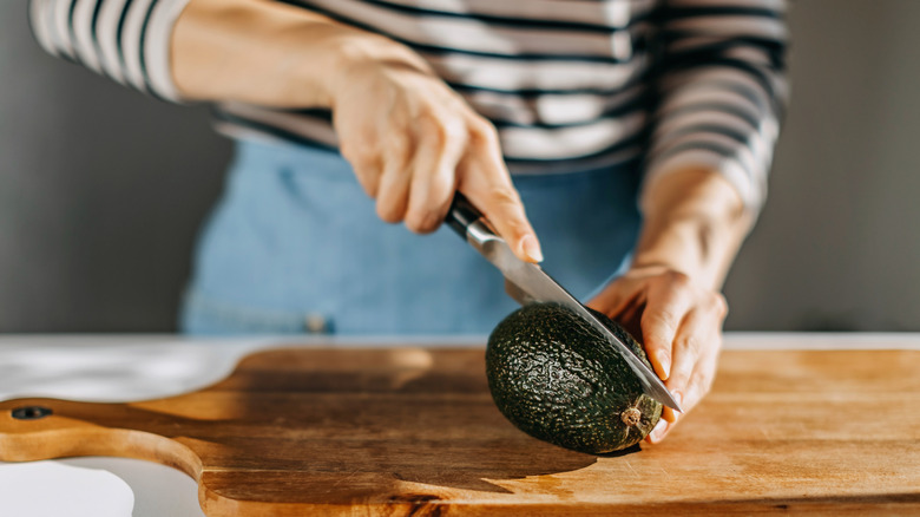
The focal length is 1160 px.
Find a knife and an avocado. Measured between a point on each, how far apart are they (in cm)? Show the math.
Knife: at (541, 287), depth ≈ 63.7 cm
Avocado: at (567, 380), depth ≈ 57.8 cm
Gap in the image plane ≈ 4.6 cm
Depth gap = 63.7 - 57.8 = 5.9 cm
Distance = √(gap in the image plane² + depth gap²) = √(4.6² + 5.9²) = 7.5 cm
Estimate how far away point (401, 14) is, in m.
0.759
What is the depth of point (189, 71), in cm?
71.6
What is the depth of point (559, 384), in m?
0.579
